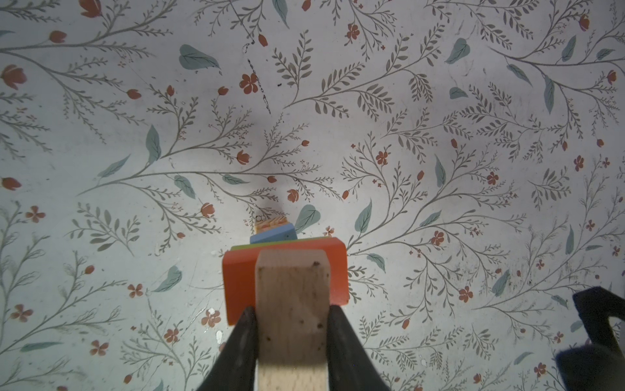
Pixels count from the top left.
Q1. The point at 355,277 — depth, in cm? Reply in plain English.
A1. From the viewpoint of this photo, the point at 355,277 is 22.7 centimetres away.

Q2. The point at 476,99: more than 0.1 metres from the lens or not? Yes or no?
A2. Yes

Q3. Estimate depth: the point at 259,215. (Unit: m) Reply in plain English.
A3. The point at 259,215 is at a depth of 0.204 metres.

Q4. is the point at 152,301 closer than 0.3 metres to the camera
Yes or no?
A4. Yes

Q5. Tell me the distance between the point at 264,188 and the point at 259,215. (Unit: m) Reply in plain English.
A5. In the real scene, the point at 264,188 and the point at 259,215 are separated by 0.024 metres, point to point.

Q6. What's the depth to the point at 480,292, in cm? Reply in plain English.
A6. The estimated depth of the point at 480,292 from the camera is 25.7 centimetres.

